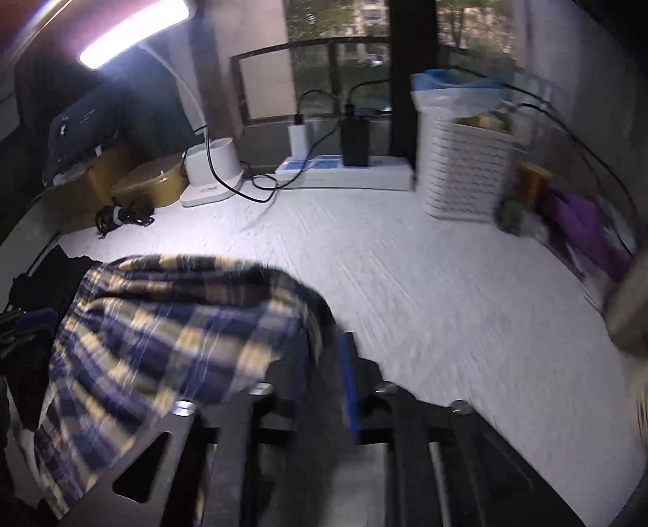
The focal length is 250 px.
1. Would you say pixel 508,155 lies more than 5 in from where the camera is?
yes
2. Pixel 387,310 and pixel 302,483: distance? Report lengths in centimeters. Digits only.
14.0
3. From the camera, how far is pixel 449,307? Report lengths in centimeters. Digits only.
18.4
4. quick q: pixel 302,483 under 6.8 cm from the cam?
no
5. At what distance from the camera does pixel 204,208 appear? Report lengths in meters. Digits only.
0.333
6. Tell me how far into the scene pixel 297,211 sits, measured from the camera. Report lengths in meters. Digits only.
0.297
